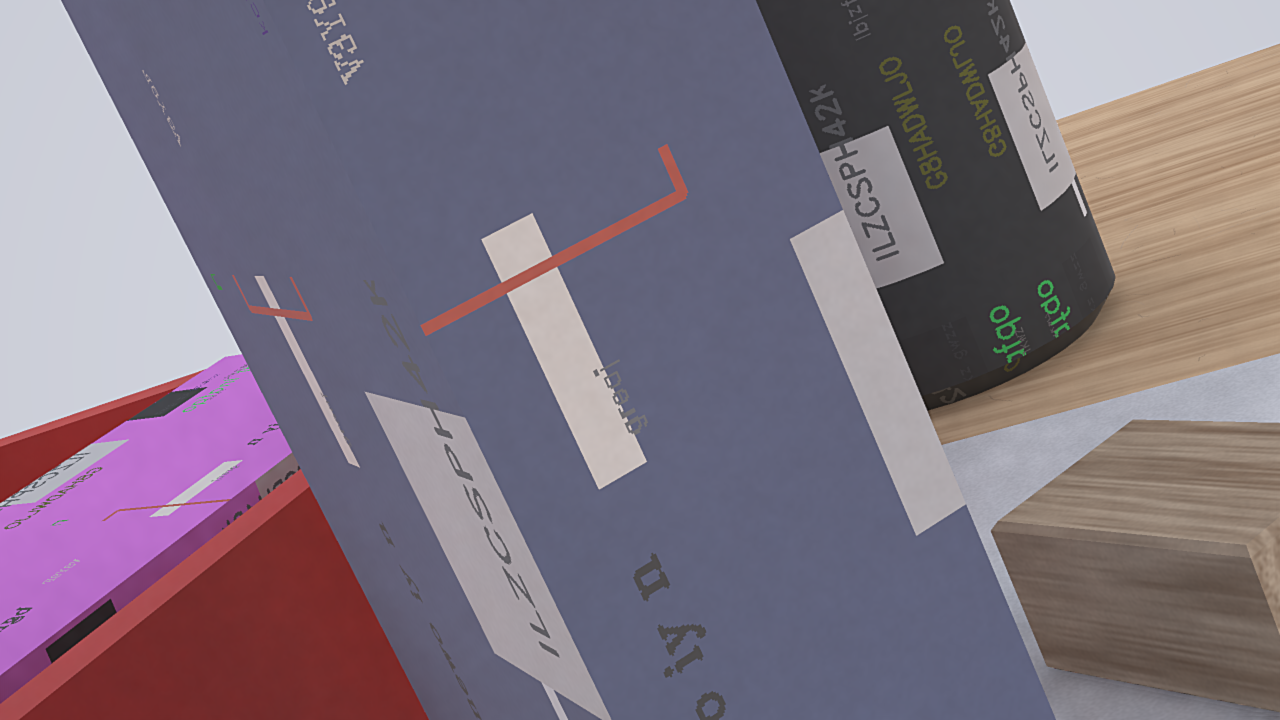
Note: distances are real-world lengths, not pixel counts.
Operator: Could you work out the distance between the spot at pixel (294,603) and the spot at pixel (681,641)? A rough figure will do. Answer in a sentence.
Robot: They're about 13 cm apart.
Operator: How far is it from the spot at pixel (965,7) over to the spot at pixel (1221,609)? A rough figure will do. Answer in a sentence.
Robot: I get 20 cm.
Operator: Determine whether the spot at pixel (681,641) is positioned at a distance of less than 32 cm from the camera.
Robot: yes
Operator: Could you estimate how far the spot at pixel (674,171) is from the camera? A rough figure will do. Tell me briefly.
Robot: Maybe 15 cm.
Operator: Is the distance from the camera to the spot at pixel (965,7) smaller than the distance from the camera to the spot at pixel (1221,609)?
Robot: no
